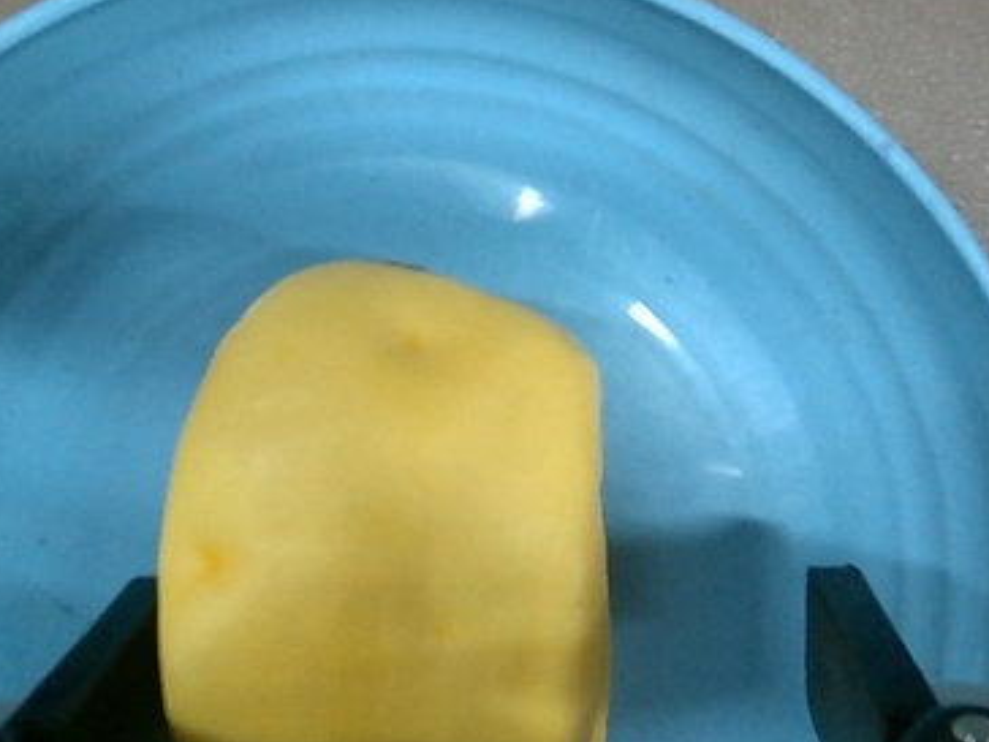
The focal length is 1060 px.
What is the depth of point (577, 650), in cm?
12.1
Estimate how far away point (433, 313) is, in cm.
12.7
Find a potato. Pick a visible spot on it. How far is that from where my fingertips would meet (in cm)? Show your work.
Where the fingertips would meet: at (502, 640), depth ≈ 16.4 cm
Potato: at (389, 555), depth ≈ 11.6 cm
Forward = object depth - fingertip depth = 11.6 - 16.4 = -4.8 cm
Right of the fingertips ≈ -0.9 cm
Down from the fingertips ≈ -2.7 cm
Total distance = √(forward² + right² + down²) = √((-4.8)² + (-0.9)² + (-2.7)²) = 5.6 cm
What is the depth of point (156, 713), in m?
0.135
